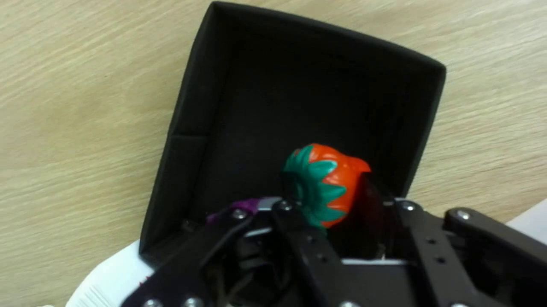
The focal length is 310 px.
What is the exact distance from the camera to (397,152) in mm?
202

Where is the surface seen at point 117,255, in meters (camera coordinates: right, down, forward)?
(-0.089, 0.057, 0.179)

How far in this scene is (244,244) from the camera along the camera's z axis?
112 mm

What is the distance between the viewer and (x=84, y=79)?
259mm

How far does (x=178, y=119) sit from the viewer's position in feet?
0.597

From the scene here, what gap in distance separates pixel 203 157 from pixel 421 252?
0.181 m

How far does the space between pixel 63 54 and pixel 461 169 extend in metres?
0.322

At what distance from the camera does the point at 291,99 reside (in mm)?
233

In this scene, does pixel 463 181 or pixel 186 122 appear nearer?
pixel 186 122

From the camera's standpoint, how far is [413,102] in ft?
0.640

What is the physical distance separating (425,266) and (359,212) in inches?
3.14

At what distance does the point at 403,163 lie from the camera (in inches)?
7.32

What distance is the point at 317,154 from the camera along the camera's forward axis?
0.517 feet

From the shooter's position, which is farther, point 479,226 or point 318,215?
point 318,215

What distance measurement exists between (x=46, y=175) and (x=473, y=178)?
343 mm

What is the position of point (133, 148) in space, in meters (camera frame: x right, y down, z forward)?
(-0.115, -0.006, 0.259)

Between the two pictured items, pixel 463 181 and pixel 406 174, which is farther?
pixel 463 181
